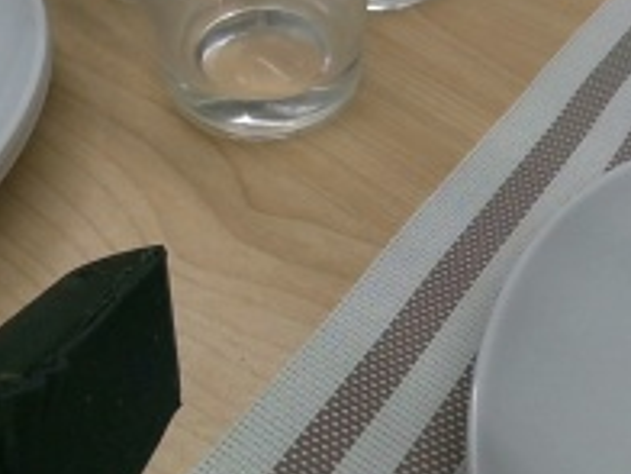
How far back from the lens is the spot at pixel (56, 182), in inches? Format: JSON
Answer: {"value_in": 8.4}
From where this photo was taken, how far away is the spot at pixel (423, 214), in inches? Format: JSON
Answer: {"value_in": 7.9}
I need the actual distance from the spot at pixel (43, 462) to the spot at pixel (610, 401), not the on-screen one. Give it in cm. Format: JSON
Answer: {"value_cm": 13.4}
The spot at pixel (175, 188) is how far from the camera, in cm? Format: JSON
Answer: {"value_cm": 21.1}
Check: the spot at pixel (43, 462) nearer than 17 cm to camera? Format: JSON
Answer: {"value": true}
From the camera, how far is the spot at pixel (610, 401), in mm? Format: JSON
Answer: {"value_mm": 160}
